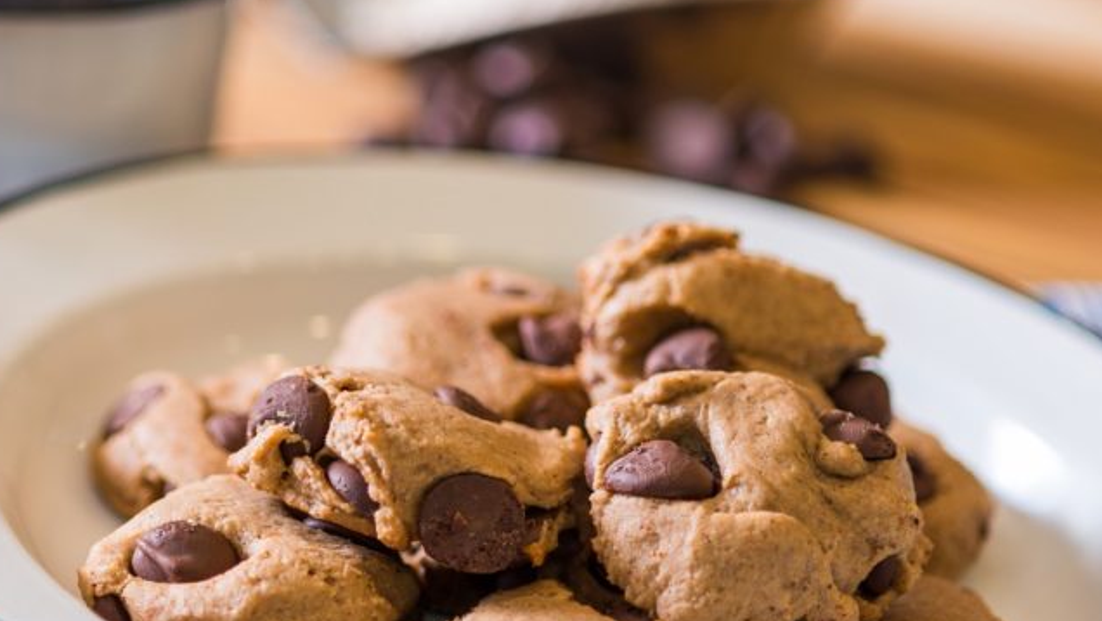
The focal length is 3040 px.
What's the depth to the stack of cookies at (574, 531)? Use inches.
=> 14.8 inches.
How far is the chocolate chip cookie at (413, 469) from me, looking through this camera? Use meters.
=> 0.361 meters.
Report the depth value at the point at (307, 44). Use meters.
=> 0.574 meters.
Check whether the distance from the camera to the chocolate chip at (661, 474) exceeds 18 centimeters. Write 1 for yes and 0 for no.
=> 1
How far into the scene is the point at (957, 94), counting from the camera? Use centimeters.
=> 59.4 centimeters.
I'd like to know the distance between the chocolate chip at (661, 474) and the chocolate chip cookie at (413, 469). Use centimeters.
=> 2.9 centimeters.
